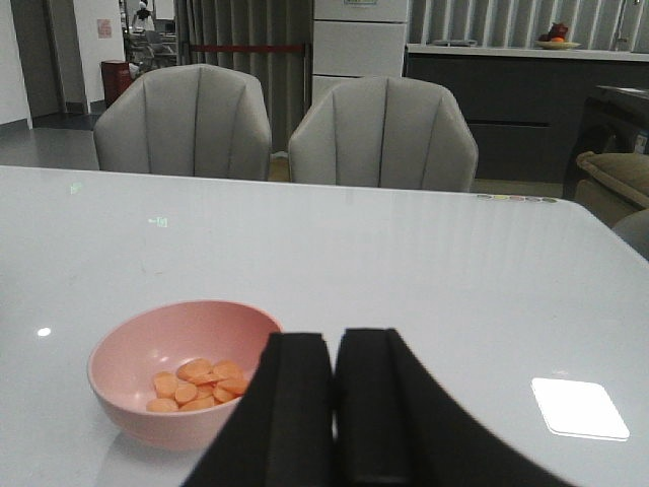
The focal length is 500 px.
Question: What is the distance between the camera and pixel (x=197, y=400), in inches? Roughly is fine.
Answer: 15

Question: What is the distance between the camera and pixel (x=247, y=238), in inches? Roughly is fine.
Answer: 27

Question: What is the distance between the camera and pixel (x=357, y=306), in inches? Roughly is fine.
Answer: 21

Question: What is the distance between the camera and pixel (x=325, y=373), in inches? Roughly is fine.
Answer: 4

